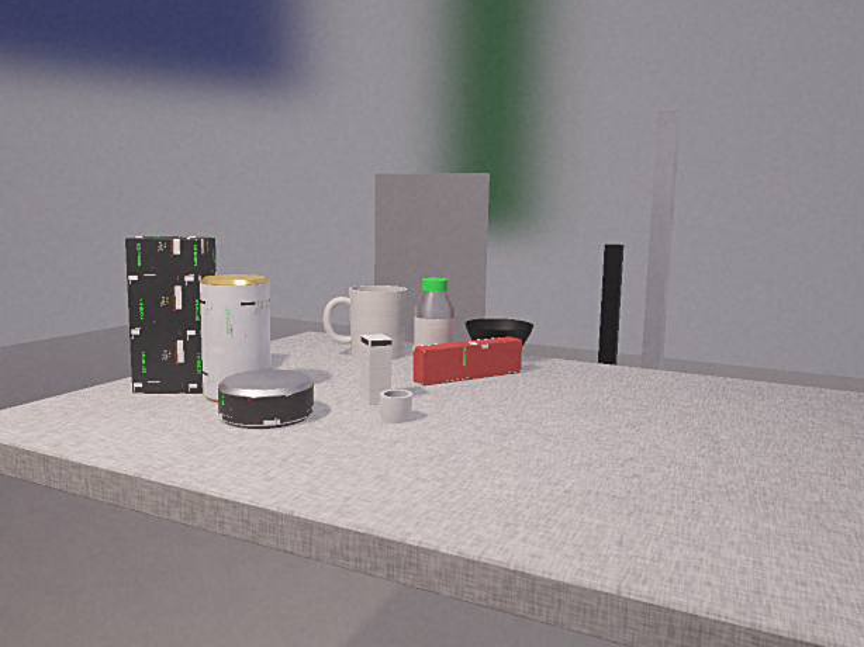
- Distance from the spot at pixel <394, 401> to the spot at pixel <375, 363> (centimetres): 6.8
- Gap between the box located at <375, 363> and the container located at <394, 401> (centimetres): 3.6
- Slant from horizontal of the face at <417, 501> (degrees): 0
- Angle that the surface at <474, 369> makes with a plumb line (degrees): 0
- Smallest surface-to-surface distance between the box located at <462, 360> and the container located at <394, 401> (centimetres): 10.5
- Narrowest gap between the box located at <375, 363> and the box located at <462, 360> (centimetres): 5.8
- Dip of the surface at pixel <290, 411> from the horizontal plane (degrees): 90
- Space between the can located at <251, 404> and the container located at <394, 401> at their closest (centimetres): 6.2
